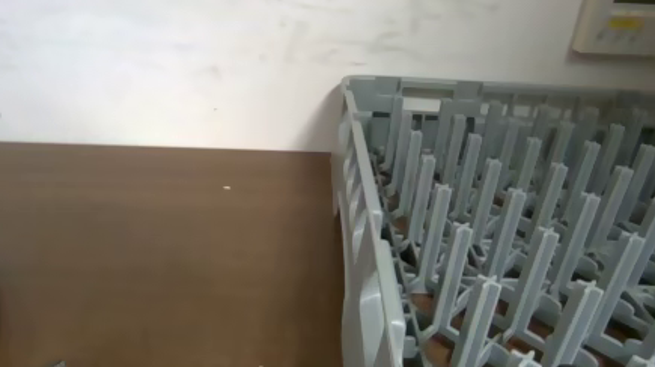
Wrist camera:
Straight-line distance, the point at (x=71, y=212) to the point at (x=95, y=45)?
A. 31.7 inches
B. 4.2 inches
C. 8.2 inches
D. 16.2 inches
C.
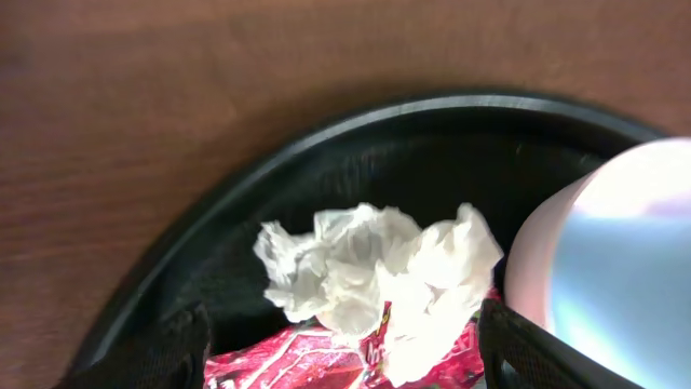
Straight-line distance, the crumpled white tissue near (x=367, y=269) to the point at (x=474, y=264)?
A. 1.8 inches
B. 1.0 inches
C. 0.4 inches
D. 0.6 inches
A.
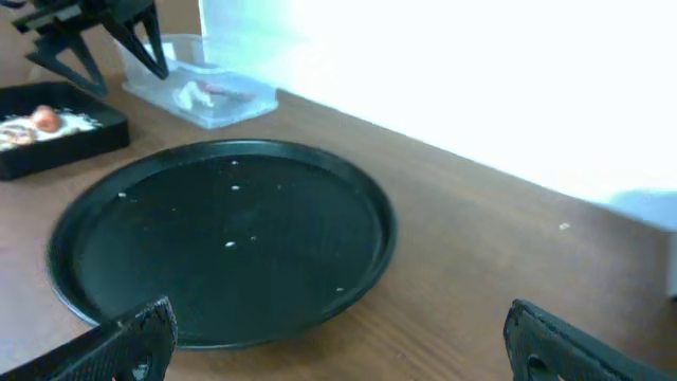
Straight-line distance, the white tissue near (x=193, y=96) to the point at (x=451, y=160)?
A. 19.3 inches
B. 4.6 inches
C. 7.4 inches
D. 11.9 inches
A.
